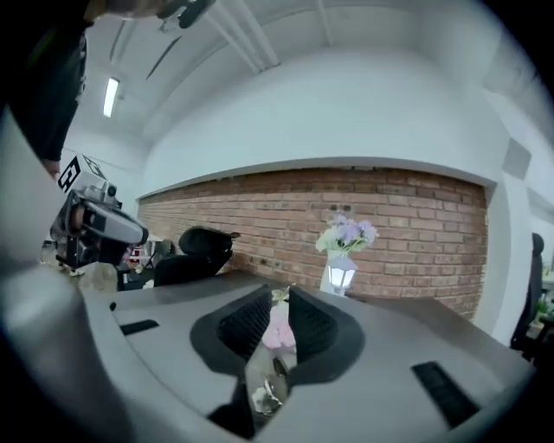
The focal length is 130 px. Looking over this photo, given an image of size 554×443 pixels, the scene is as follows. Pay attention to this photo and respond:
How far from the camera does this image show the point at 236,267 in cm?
87.3

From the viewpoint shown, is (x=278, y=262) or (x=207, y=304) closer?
(x=207, y=304)

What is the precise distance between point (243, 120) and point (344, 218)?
1.057m

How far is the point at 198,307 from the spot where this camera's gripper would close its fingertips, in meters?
0.416

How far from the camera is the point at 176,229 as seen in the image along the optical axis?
4.254 feet

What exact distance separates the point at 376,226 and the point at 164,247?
1.912 meters

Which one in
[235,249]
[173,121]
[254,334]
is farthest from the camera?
[173,121]

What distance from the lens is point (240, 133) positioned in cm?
87.5

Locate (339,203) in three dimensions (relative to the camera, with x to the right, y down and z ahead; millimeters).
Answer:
(335, -100, 673)

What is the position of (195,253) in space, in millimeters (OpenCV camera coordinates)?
(-379, 145, 529)

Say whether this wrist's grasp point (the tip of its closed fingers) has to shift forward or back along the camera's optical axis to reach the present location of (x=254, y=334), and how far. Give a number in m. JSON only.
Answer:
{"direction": "back", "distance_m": 0.034}

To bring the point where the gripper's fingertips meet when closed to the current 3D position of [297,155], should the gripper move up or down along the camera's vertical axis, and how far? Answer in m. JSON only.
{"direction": "up", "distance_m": 0.416}

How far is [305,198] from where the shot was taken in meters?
0.756

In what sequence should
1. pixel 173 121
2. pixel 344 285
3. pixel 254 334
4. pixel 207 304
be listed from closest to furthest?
1. pixel 254 334
2. pixel 344 285
3. pixel 207 304
4. pixel 173 121

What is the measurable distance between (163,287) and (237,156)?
874mm

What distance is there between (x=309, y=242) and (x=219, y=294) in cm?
51.1

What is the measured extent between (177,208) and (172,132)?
165.7 cm

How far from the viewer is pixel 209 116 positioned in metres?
1.152

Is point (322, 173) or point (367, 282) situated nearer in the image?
point (367, 282)

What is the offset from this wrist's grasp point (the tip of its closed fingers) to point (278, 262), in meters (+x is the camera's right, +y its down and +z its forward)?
(0.006, 0.190, 0.656)

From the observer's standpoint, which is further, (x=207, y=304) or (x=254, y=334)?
(x=207, y=304)

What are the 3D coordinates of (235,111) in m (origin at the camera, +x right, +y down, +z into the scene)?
(-0.404, -1.034, 0.968)

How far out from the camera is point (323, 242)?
0.446 m

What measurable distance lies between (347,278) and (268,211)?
0.634m

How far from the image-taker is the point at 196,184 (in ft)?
4.079

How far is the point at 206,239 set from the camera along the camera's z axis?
563 millimetres

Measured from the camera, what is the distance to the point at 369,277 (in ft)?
1.831
